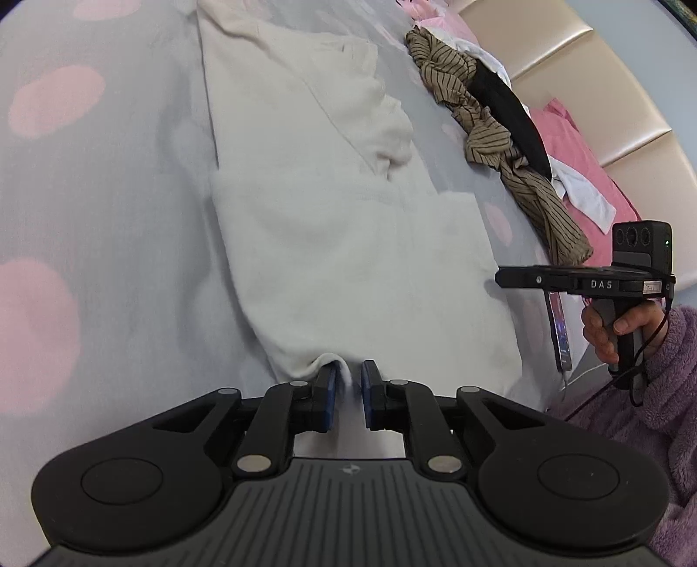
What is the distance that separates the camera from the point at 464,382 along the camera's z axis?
0.21m

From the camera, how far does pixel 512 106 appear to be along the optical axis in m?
0.48

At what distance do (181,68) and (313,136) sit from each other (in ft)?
0.42

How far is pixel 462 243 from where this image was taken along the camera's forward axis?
0.883 ft

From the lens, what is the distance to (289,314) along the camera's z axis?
0.16 meters

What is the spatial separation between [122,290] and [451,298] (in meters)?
0.21

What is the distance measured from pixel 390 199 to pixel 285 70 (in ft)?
0.46

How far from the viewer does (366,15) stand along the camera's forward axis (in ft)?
1.68

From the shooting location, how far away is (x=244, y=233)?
0.16 m

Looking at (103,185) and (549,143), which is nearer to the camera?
(103,185)

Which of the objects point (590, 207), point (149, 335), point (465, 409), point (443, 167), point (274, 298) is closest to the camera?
point (465, 409)

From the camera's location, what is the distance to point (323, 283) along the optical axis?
17.5 cm

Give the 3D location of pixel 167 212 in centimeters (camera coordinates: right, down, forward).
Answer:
(-10.0, -4.3, 15.3)

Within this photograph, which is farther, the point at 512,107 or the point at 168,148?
the point at 512,107

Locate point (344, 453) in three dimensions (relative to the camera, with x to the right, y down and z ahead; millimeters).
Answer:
(-3, 86, 158)

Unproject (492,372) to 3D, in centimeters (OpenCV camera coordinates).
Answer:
(11.5, 6.5, 24.0)

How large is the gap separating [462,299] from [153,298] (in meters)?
0.21

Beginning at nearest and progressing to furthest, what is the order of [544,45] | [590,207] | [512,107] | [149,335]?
1. [149,335]
2. [512,107]
3. [590,207]
4. [544,45]

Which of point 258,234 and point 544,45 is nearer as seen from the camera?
point 258,234

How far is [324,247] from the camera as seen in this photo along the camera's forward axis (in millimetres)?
186

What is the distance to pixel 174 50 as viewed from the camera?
0.18 m

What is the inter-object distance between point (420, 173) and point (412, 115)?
145 millimetres

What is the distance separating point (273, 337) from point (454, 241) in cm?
17.7
